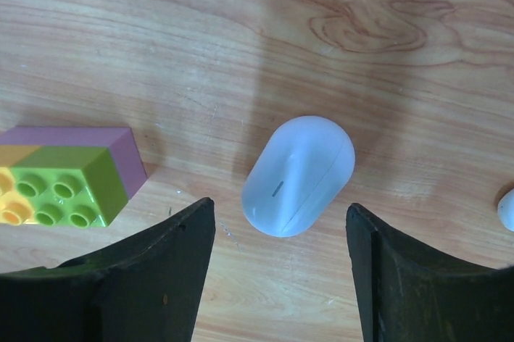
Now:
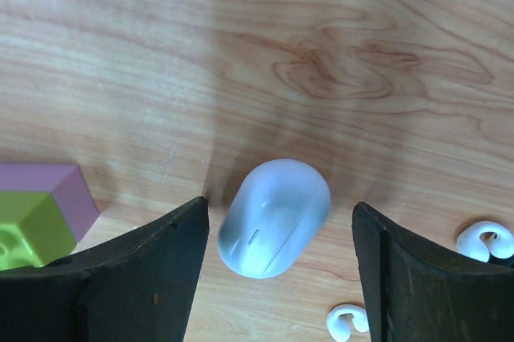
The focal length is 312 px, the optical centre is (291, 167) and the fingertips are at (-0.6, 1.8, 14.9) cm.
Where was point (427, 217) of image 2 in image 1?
[465, 179]
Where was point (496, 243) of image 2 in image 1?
out of view
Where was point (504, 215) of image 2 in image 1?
out of view
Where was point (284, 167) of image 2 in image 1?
[310, 124]
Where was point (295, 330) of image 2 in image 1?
[329, 305]
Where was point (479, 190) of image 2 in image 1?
out of view
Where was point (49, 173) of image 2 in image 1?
[106, 134]
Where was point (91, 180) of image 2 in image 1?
[141, 144]
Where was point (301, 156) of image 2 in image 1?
[335, 114]
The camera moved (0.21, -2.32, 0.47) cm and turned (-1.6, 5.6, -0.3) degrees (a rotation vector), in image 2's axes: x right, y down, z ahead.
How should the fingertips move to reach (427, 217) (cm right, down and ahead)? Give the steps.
In image 1: (465, 179)
Lens distortion: small
With the camera's turn undone = (465, 179) rotated by (1.6, -5.6, 0.3) degrees = (427, 171)
Shift in y = 171 - 217 = -46 px
Pixels from centre = 171 - 167 = 4 px
Depth = (focal length * move down - pixels from centre * move ahead) / shift = (312 * (-2.32) - 4 * 0.47) / (-46) = (-723.84 - 1.88) / (-46) = -725.72 / (-46) = 15.8 cm
Right of the camera = (x - centre x) * depth / focal length = (427 - 291) * 15.8 / 312 = 6.9 cm
Down from the camera = (y - centre y) * depth / focal length = (217 - 167) * 15.8 / 312 = 2.5 cm
Offset = (right, down, depth) - fingertips = (6.9, 2.5, 15.8) - (-0.6, 1.8, 14.9) = (7.5, 0.7, 0.9) cm
Between the fingers? no
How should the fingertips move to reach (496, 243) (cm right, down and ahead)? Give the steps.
In image 1: out of view, so can't triangulate
Depth ~ 15.5 cm
Right of the camera = (x - centre x) * depth / focal length = (496 - 291) * 15.5 / 312 = 10.2 cm
Down from the camera = (y - centre y) * depth / focal length = (243 - 167) * 15.5 / 312 = 3.8 cm
Offset = (right, down, depth) - fingertips = (10.2, 3.8, 15.5) - (-0.6, 1.8, 14.9) = (10.8, 2.0, 0.6) cm
Between the fingers? no
